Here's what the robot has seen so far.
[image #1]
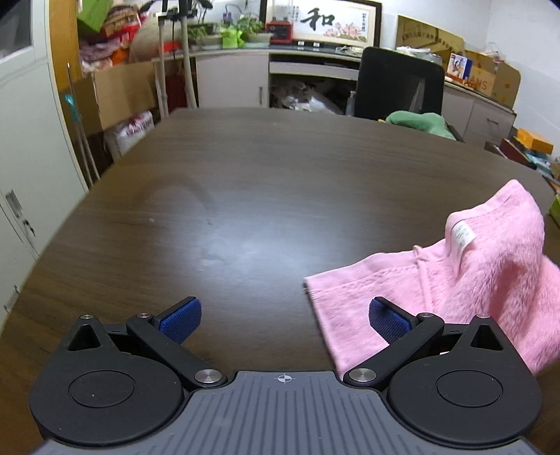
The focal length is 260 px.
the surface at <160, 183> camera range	27.6 centimeters
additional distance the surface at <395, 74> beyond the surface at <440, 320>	91.6 centimeters
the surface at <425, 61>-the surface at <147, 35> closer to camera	The surface at <425, 61>
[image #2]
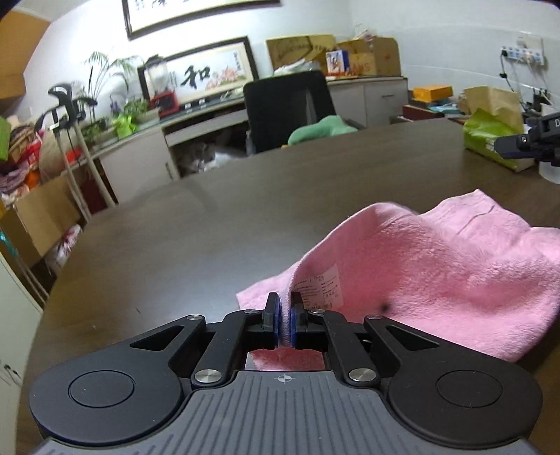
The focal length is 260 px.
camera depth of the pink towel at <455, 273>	15.6 centimeters
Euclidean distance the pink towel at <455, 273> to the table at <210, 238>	25.6 centimeters
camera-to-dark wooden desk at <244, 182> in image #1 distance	28.1 centimeters
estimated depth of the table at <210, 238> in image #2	30.1 centimeters
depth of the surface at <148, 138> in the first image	37.1 centimeters
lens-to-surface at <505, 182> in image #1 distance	36.2 centimeters
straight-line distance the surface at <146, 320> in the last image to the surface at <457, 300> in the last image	25.9 centimeters
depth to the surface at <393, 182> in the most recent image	33.6 centimeters
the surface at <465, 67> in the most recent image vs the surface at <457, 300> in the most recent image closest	The surface at <457, 300> in the most recent image
